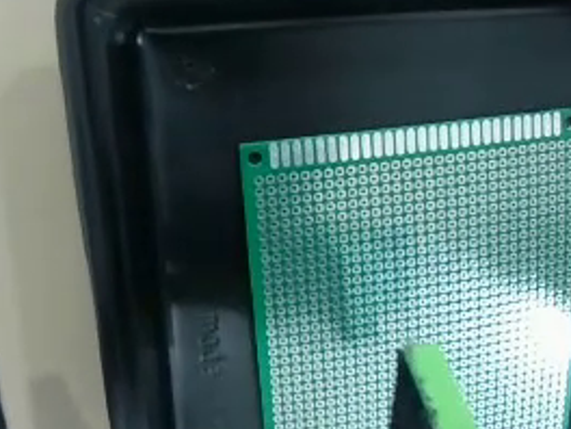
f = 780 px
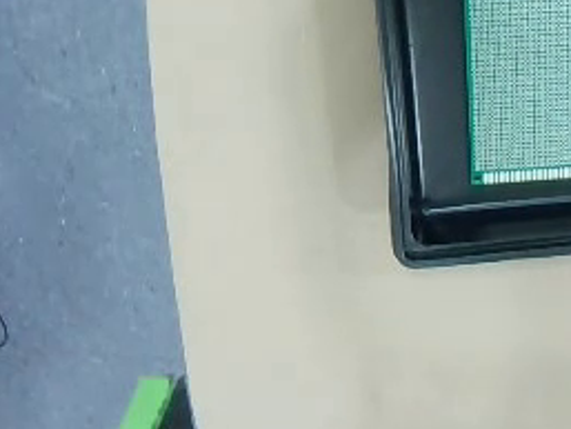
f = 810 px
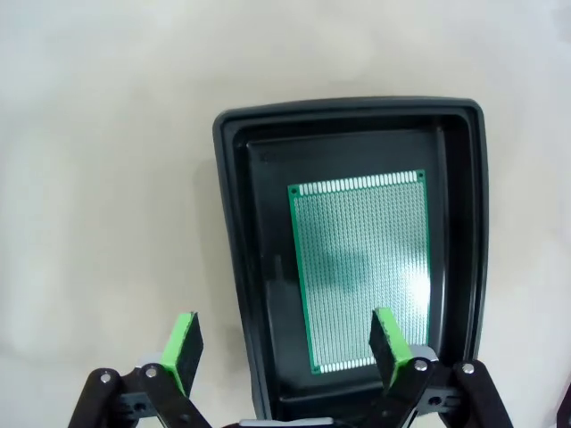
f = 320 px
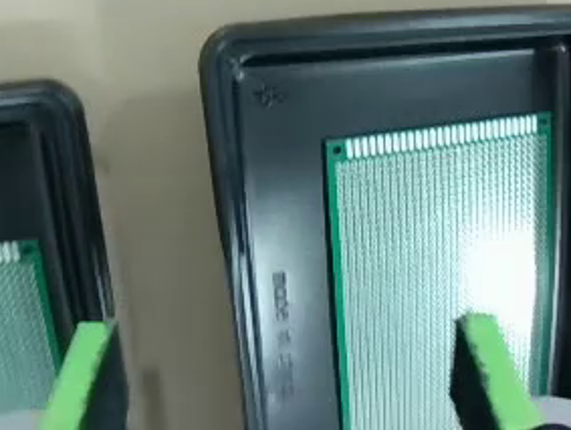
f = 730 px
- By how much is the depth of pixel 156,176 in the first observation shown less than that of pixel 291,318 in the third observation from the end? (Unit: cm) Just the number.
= 25.6
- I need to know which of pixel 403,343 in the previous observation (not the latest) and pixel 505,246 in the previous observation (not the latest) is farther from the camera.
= pixel 505,246 in the previous observation (not the latest)
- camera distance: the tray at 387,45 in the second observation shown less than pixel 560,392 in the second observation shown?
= Yes
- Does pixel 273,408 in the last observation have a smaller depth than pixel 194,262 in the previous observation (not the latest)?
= No
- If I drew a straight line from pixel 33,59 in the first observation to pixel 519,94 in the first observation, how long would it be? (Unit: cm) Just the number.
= 10.7
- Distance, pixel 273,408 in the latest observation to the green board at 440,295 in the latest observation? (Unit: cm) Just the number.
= 6.8
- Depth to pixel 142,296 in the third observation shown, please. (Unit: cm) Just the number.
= 18.2
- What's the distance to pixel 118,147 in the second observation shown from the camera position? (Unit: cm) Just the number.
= 140.2
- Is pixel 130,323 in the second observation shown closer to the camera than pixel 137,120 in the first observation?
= No
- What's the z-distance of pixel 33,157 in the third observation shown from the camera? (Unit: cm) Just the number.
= 16.6
